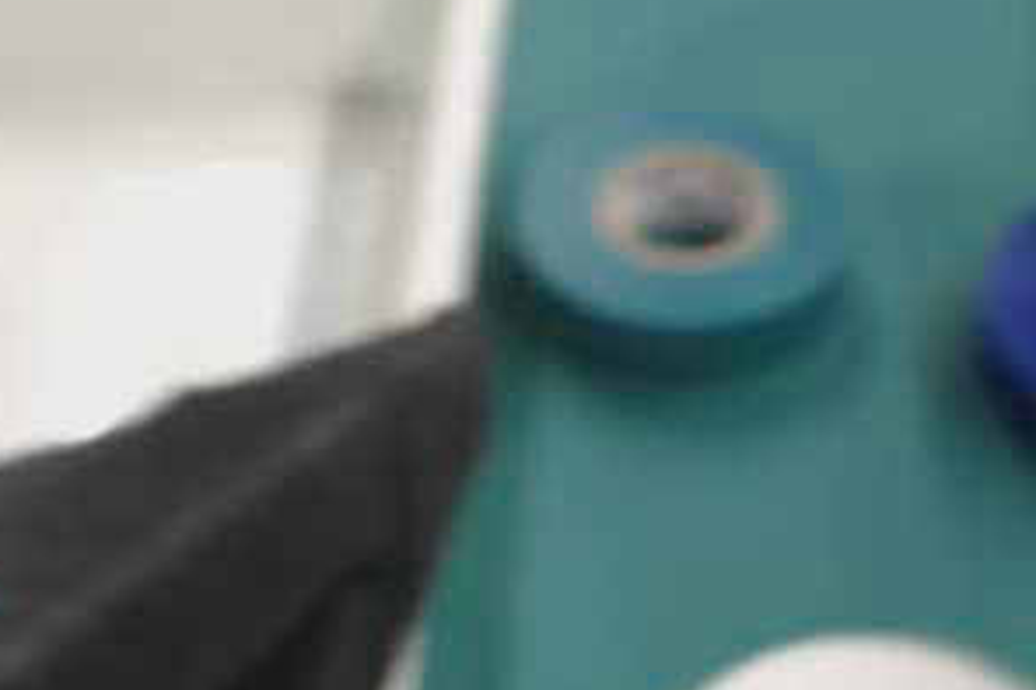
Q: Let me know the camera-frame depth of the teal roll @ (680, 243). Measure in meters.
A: 0.497 meters.
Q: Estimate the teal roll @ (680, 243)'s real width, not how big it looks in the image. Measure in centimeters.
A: 7.1 centimeters.
